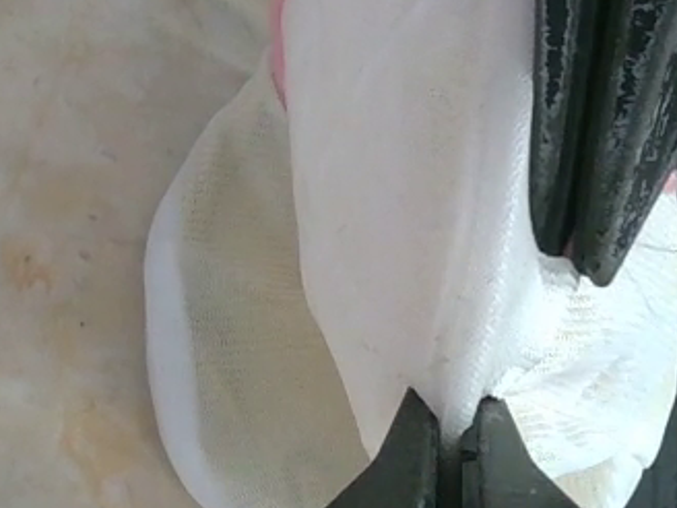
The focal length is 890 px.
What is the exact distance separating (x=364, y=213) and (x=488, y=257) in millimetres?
27

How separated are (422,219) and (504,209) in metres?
0.014

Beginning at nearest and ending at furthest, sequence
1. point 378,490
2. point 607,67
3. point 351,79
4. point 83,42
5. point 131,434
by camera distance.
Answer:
1. point 378,490
2. point 607,67
3. point 351,79
4. point 131,434
5. point 83,42

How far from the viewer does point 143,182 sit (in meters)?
0.262

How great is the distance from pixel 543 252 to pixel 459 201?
15 mm

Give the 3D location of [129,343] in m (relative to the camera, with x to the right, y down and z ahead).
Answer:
(-0.055, 0.024, 0.247)

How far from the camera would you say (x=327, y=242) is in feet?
0.507

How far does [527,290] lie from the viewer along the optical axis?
0.134 meters

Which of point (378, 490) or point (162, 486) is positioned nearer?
point (378, 490)

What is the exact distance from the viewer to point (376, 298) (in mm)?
143

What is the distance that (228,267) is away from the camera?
0.258m

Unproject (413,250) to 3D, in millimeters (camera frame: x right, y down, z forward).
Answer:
(12, 0, 137)

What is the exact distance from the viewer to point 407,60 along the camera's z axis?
0.478ft

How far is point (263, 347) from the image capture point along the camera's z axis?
0.258 metres

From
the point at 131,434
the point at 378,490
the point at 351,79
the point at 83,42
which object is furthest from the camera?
the point at 83,42

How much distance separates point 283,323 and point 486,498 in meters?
0.170

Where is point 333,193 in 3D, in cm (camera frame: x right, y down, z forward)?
(0.0, -1.0, 15.5)

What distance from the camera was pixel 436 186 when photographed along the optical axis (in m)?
0.137

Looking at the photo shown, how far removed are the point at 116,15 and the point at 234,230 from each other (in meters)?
0.072

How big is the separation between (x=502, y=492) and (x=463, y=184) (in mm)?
53

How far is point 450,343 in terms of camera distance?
12.9 cm

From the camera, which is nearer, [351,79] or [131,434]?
[351,79]

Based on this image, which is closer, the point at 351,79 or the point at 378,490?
the point at 378,490
